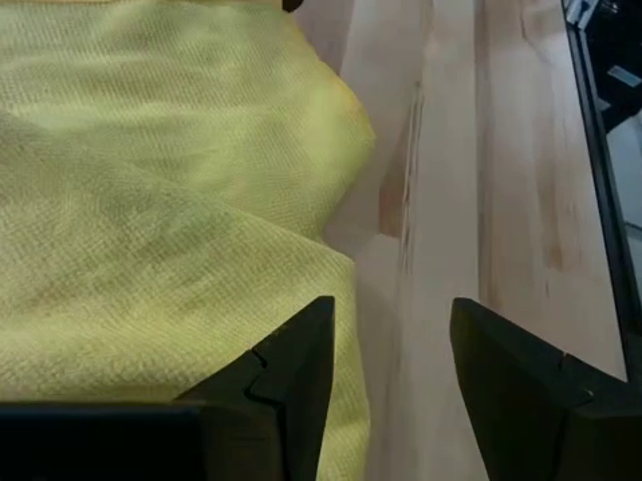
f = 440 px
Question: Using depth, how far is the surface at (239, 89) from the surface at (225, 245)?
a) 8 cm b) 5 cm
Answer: a) 8 cm

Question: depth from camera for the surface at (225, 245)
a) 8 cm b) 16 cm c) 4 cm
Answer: b) 16 cm

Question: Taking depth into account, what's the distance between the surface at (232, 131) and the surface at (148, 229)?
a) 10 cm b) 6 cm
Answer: b) 6 cm

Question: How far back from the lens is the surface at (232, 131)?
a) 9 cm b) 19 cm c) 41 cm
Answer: b) 19 cm

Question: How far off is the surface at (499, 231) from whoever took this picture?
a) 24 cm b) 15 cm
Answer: a) 24 cm

